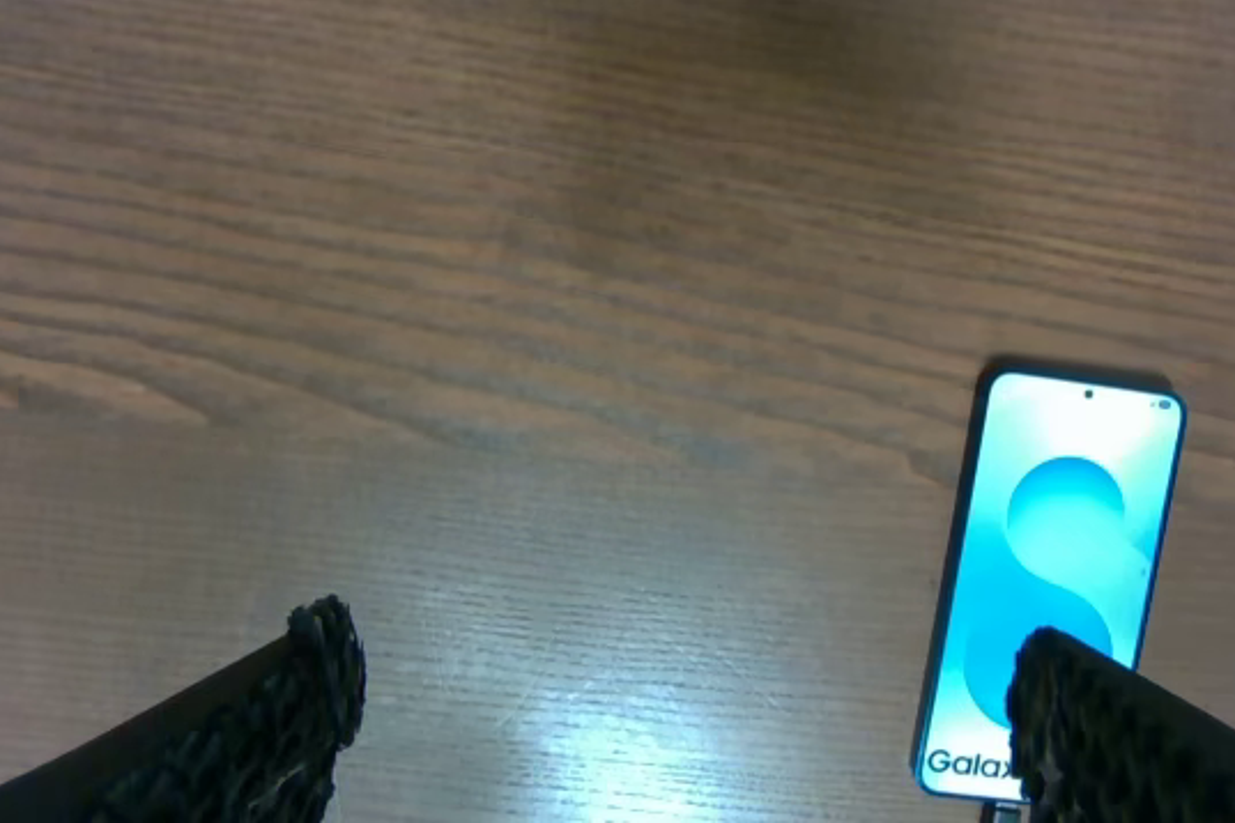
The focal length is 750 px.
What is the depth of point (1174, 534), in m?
0.28
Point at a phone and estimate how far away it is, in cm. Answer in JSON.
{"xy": [1077, 431], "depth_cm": 26.0}
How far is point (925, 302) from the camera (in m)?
0.26
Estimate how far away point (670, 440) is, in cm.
25.9
